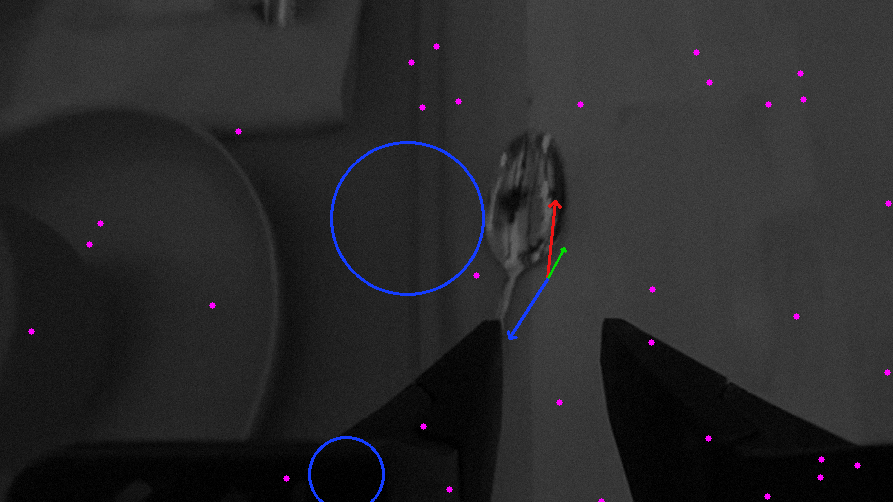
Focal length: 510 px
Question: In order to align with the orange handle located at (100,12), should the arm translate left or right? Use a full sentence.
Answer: To line up with the orange handle located at (100,12), the gripper must shift left.

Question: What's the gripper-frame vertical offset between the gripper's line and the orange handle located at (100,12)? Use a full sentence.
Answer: The TCP, moving up or down in the tool frame to center on the orange handle located at (100,12), needs to go 8.9 cm up.

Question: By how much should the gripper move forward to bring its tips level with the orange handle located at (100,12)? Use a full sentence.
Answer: In the gripper's forward direction, the gap from the tips to the orange handle located at (100,12) measures 27.5 cm.

